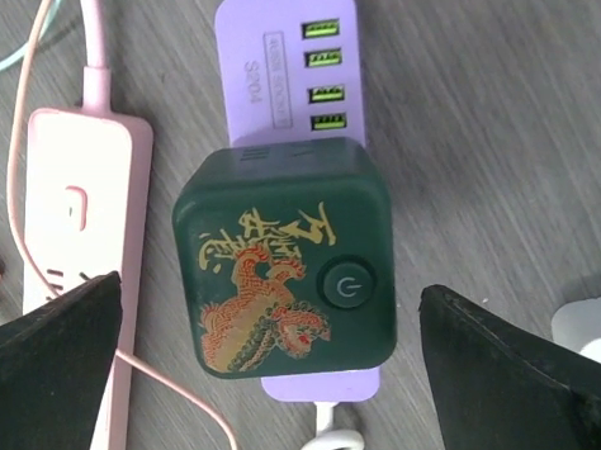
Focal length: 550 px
(1) What's the camera's distance to the green plug at (284, 256) in inches?
Solution: 5.5
(2) Determine if the end effector, advanced 8 inches along its pointing direction, would still be short of the purple strip at (277, 62). True or false?
Solution: false
